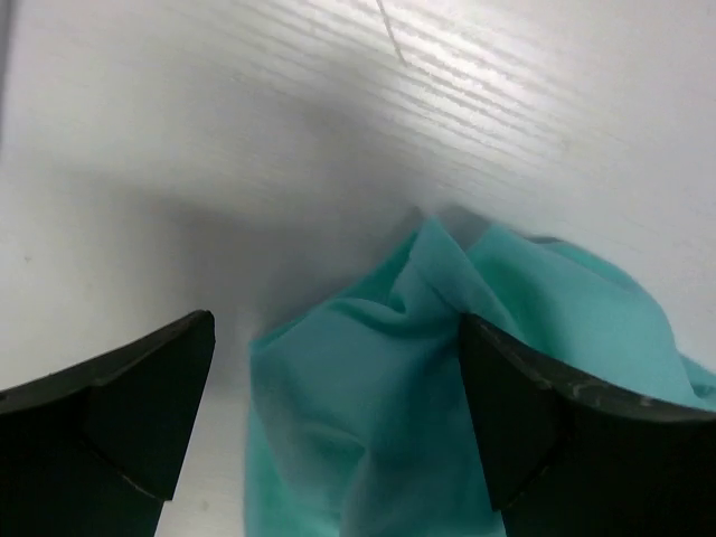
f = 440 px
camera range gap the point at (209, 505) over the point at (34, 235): 2.3 inches.
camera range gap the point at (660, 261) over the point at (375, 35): 1.2 inches.
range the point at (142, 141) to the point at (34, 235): 2.3 inches.
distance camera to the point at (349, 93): 5.7 inches.
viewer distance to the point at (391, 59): 5.5 inches.
